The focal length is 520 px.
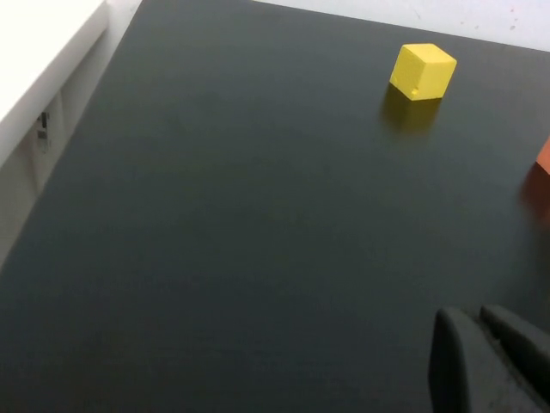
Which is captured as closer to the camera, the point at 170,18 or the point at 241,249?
the point at 241,249

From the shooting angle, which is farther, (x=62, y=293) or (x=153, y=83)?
(x=153, y=83)

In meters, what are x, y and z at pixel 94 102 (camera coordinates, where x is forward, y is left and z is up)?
(0.398, 0.135, 0.084)

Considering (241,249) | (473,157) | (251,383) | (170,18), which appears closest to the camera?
(251,383)

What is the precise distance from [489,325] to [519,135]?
0.434 meters

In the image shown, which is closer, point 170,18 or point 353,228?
point 353,228

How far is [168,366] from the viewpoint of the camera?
23.6 centimetres

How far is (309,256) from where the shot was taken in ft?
1.010

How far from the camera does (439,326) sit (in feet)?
0.357

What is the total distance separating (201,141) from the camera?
0.382 m

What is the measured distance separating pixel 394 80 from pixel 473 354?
463 millimetres

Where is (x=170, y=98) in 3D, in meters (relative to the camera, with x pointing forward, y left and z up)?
(0.422, 0.082, 0.093)

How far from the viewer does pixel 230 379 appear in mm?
237

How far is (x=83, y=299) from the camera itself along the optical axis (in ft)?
0.840

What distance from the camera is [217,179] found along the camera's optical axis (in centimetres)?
35.0

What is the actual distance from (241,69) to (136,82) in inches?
4.03

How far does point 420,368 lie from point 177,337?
0.121 meters

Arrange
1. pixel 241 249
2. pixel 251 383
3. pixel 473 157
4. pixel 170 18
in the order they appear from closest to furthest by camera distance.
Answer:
pixel 251 383
pixel 241 249
pixel 473 157
pixel 170 18

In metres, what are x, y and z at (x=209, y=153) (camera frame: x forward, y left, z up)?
(0.372, 0.045, 0.043)

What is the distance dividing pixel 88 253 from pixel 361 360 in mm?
153

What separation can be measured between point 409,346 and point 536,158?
26.6 centimetres

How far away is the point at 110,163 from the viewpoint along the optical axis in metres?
0.344

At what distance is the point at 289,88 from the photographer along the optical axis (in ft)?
1.553
